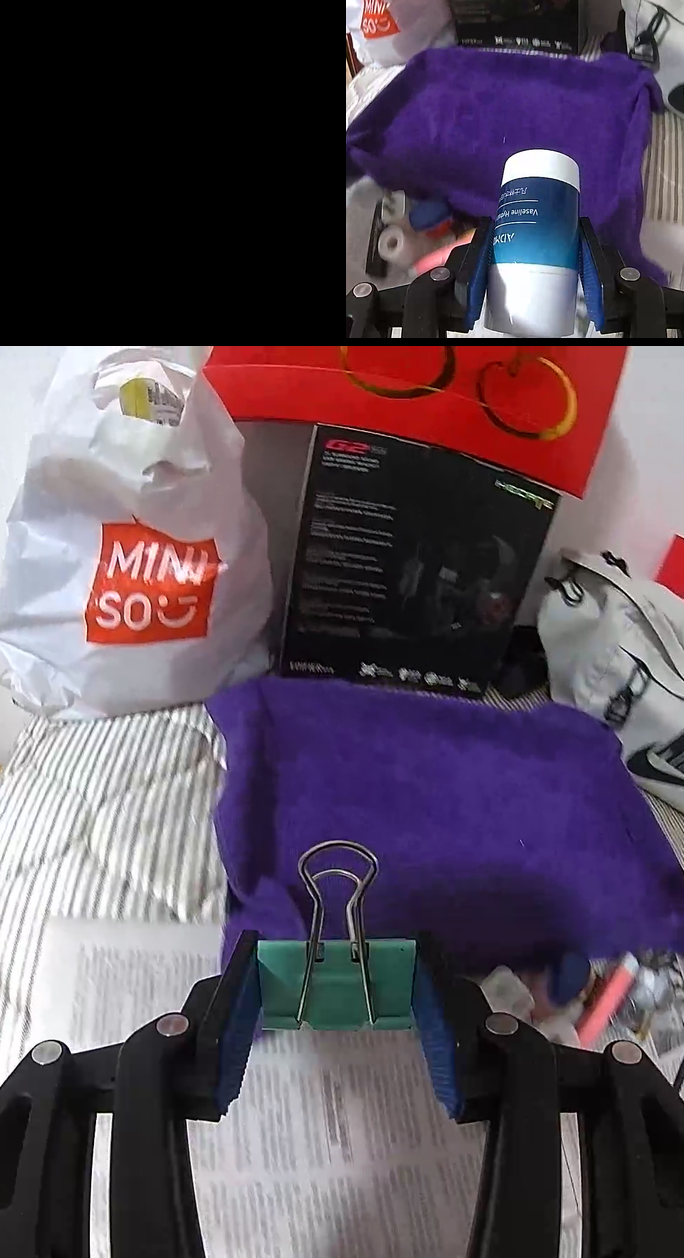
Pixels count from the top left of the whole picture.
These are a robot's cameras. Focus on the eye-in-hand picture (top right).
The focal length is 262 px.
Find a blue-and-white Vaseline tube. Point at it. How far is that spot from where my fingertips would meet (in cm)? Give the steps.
Where the fingertips would meet: pixel (537, 229), depth ~ 12.9 cm
Blue-and-white Vaseline tube: pixel (536, 239), depth ~ 9.0 cm
Ahead = object depth - fingertip depth = 9.0 - 12.9 = -3.9 cm
Right of the fingertips ~ -0.1 cm
Down from the fingertips ~ -0.7 cm
Straight-line distance = sqrt(ahead**2 + right**2 + down**2) = sqrt((-3.9)**2 + (-0.1)**2 + (-0.7)**2) = 4.0 cm
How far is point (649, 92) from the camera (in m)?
0.265
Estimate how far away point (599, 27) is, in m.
0.408
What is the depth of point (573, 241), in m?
0.095
